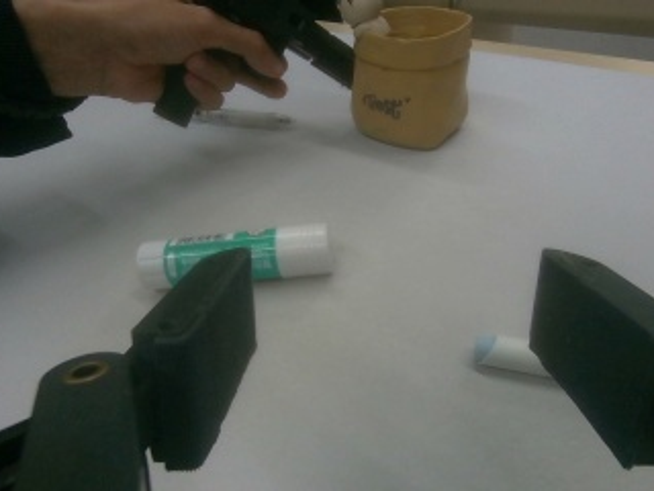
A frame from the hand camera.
Q: Between the white stick @ (x=501, y=354) and the spot at (x=434, y=248), which is at greater depth?
1: the white stick @ (x=501, y=354)
2: the spot at (x=434, y=248)
A: 2: the spot at (x=434, y=248)
Q: Between the spot at (x=650, y=383) and the spot at (x=501, y=203), which is at greater depth?
1: the spot at (x=501, y=203)
2: the spot at (x=650, y=383)
A: 1: the spot at (x=501, y=203)
Q: Between the spot at (x=135, y=385) and the spot at (x=383, y=471), which is at greater depth?
1: the spot at (x=383, y=471)
2: the spot at (x=135, y=385)
A: 1: the spot at (x=383, y=471)
Q: Between the spot at (x=62, y=68) and the spot at (x=315, y=283), which is at greater depth?
1: the spot at (x=62, y=68)
2: the spot at (x=315, y=283)
A: 1: the spot at (x=62, y=68)
